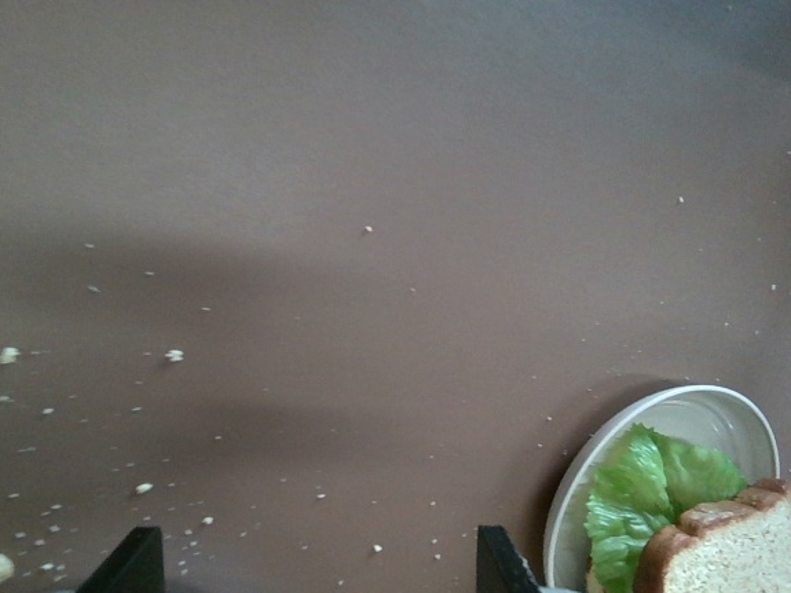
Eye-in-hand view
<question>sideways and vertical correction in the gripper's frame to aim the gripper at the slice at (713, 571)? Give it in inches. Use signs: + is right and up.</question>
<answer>8.4, -3.3</answer>
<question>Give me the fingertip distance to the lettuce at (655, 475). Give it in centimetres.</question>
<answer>26.8</answer>
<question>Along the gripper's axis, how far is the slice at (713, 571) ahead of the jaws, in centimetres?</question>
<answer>13.1</answer>
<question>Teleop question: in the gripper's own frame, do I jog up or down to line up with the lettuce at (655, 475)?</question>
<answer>down</answer>
